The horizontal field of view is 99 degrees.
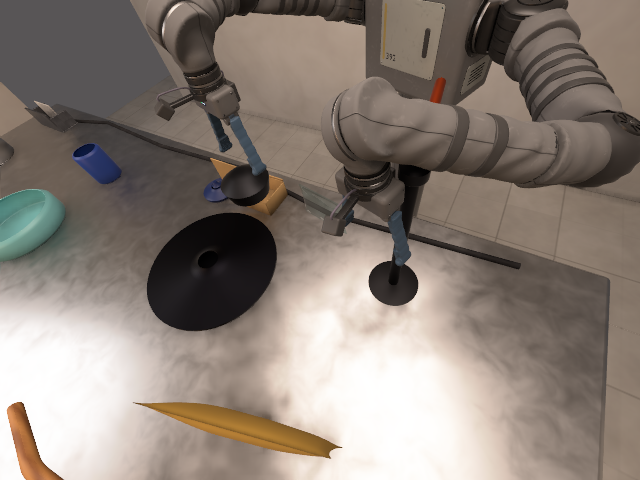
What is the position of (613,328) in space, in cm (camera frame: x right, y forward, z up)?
(140.2, 130.2, -42.3)

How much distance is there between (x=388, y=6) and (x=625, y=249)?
72.46 inches

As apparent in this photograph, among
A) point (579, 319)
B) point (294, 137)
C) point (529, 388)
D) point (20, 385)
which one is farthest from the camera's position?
point (294, 137)

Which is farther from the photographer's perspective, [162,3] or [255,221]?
[255,221]

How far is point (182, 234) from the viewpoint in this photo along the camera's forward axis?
851 millimetres

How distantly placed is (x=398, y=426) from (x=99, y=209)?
116.4 centimetres

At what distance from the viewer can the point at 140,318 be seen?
0.722 meters

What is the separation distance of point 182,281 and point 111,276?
0.839ft

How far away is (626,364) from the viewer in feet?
3.992

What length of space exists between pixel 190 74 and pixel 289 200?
1.536ft

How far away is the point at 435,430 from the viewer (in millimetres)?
507

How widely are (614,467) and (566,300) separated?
1.036m

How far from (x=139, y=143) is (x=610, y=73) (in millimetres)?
2226

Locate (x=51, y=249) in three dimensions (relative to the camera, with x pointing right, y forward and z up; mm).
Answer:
(-899, 912, -32)

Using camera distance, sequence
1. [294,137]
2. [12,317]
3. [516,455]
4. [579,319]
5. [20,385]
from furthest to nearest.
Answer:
[294,137] → [12,317] → [20,385] → [579,319] → [516,455]

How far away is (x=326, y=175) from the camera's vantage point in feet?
7.108

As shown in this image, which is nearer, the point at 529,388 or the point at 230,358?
the point at 529,388

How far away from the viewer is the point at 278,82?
2.336 m

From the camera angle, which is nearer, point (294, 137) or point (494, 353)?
point (494, 353)

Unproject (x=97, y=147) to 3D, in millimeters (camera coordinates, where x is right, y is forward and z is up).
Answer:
(-820, 1005, 341)

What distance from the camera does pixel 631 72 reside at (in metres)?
1.268

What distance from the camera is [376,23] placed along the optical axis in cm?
74.0

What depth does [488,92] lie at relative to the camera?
5.302ft
